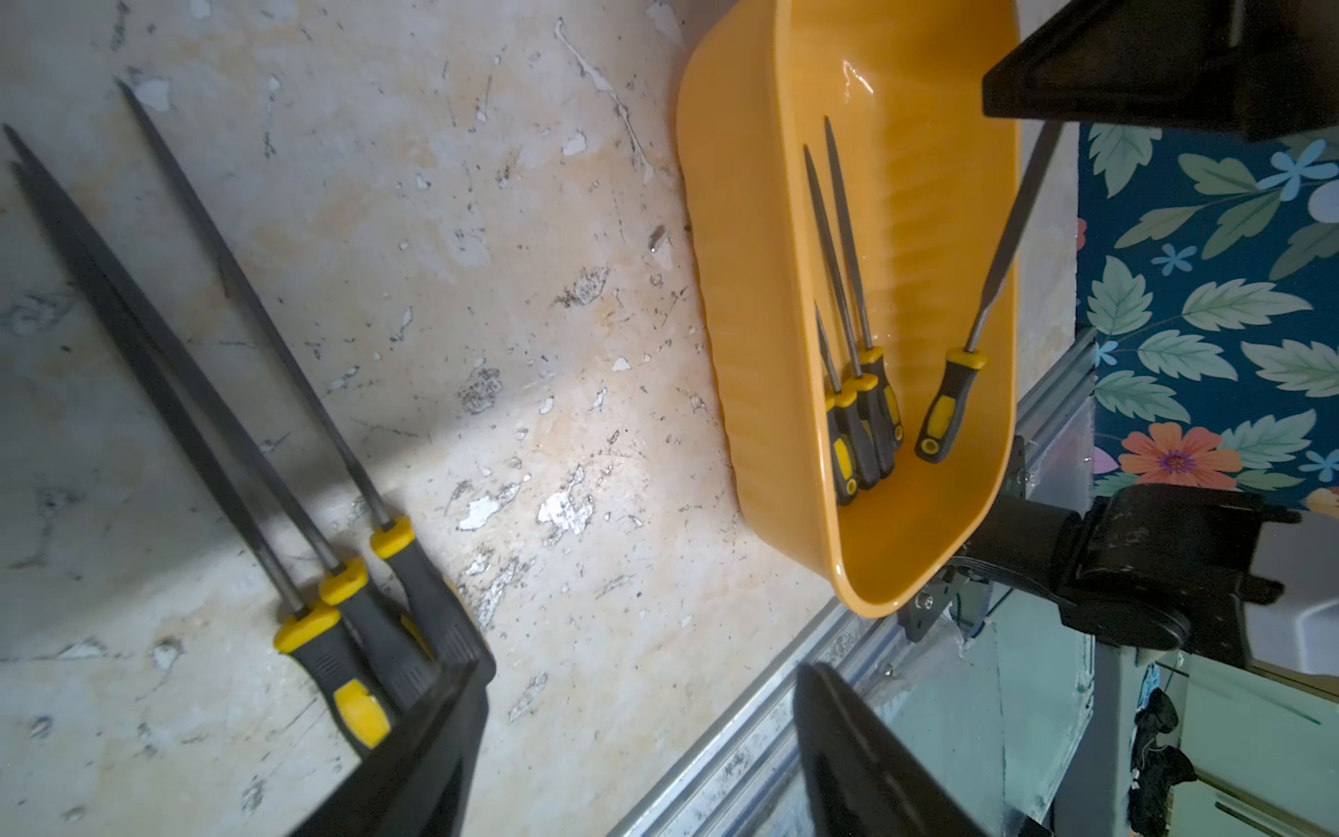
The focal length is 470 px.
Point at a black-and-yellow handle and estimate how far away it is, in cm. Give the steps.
Pixel: (946, 411)
Edge pixels: (925, 460), (968, 353)
Span in the image = sqrt((968 - 925)**2 + (460 - 353)**2) = 115 px
True span ~ 5.8 cm
Distance = focal length * true span / span in the image = 470 * 5.8 / 115 = 23.7 cm
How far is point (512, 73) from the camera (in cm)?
15.5
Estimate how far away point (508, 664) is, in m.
0.181
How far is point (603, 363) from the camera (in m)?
0.188
